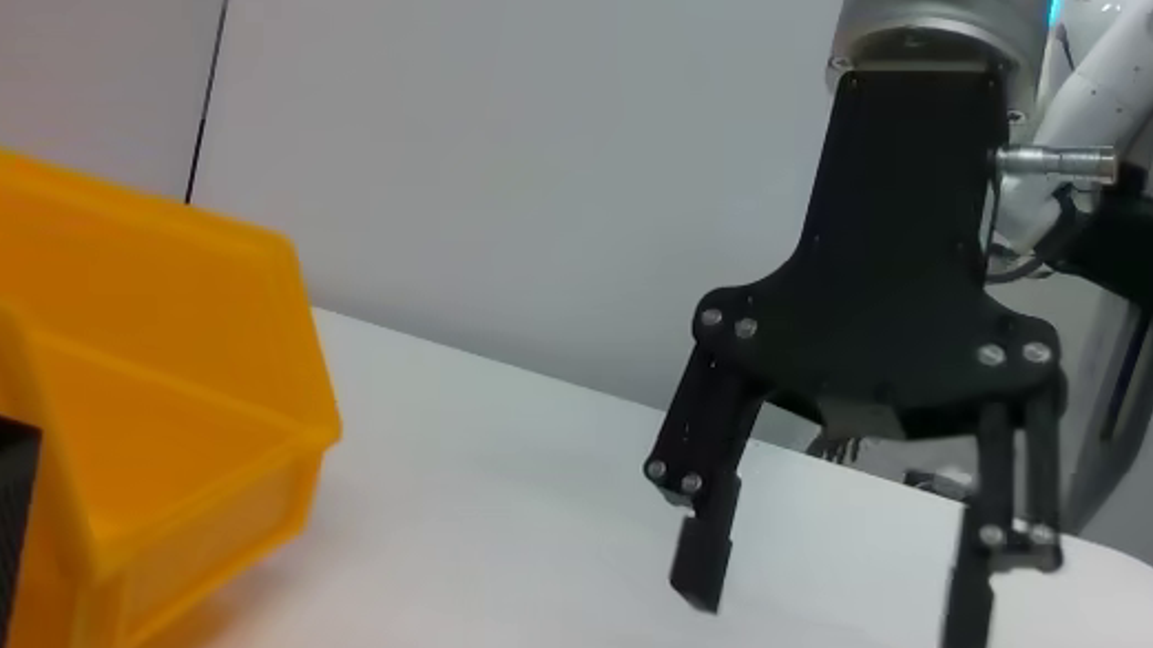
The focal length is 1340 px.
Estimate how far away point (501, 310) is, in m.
0.82
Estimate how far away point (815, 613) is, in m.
0.56
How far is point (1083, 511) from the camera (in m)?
1.95
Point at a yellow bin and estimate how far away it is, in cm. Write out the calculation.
Position in the image: (120, 427)
Endpoints: (32, 160), (197, 638)
Size in pixels = √((197 − 32)² + (638 − 160)²) = 506 px
Real size ≈ 18.0 cm
Distance = focal length × real size ÷ size in pixels = 1340 × 18.0 ÷ 506 = 47.7 cm
